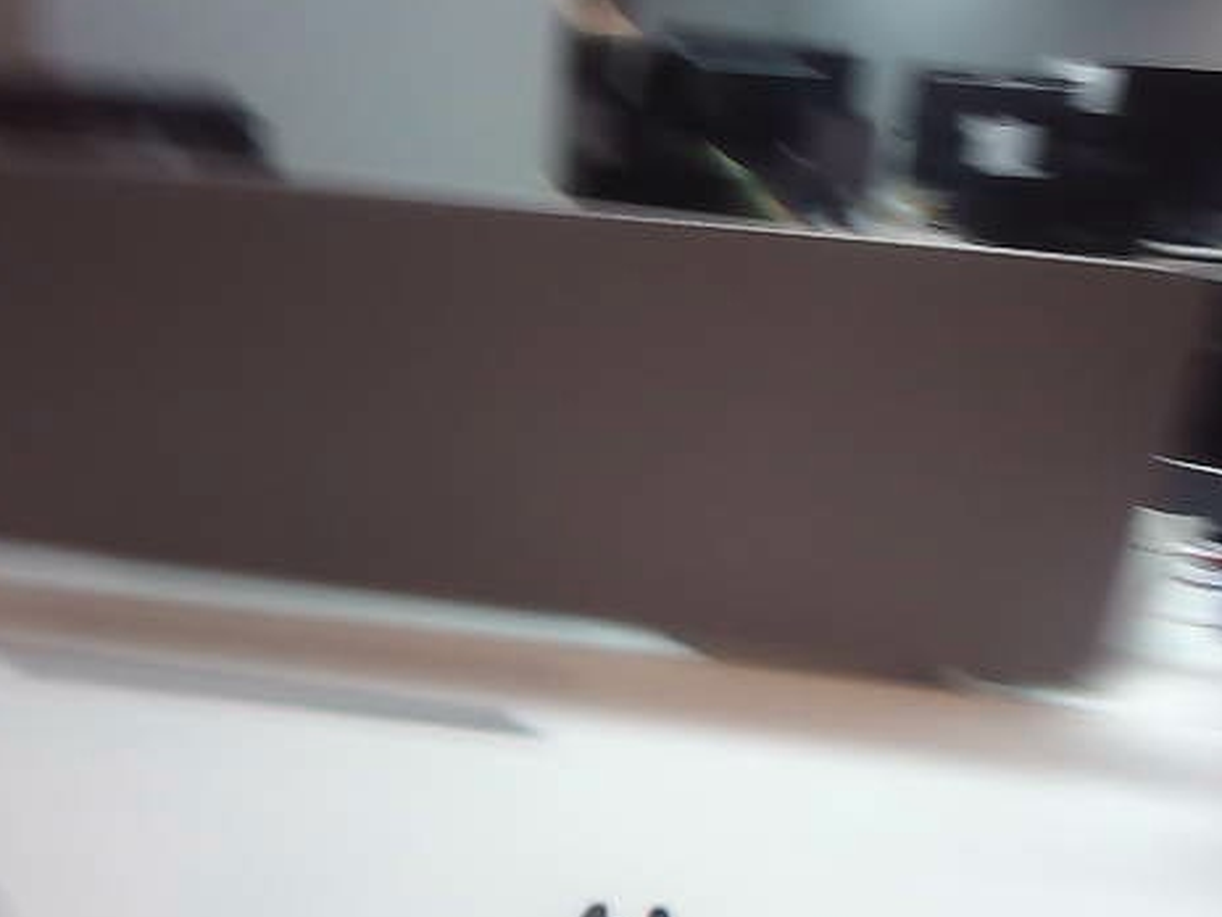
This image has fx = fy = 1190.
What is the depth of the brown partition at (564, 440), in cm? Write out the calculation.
Real span ≈ 31.2 cm
Edge pixels: (549, 612), (586, 213)
Span in the image = √((586 - 549)² + (612 - 213)²) = 401 px
Depth = focal length · real span / span in the image = 1190 · 31.2 / 401 = 92.6 cm
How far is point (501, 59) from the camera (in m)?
2.439
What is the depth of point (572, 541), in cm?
91.7
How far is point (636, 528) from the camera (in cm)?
90.7
